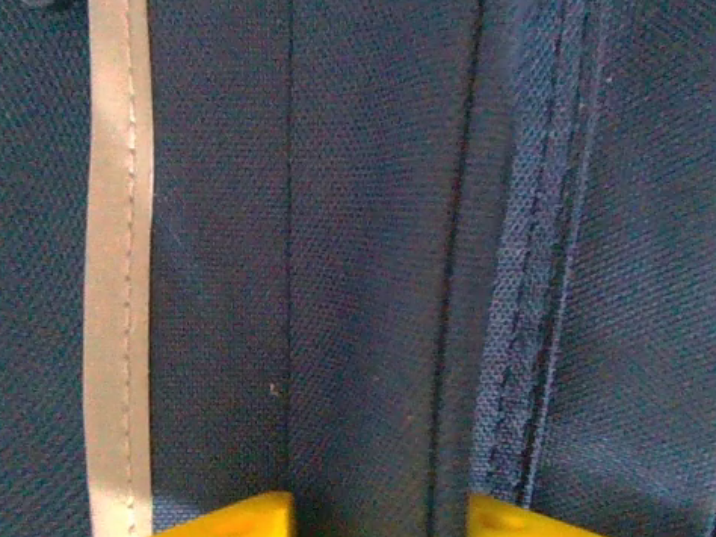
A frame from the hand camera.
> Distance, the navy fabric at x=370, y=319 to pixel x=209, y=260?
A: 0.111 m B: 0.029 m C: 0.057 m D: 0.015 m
B
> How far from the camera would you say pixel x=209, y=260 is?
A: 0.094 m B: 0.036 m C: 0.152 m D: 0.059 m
A
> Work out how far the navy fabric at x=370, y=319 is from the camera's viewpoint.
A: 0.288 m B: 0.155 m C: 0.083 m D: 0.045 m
C
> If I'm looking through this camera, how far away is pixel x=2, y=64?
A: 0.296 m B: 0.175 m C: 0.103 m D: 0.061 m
C
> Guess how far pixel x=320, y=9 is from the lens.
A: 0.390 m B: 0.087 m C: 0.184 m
B
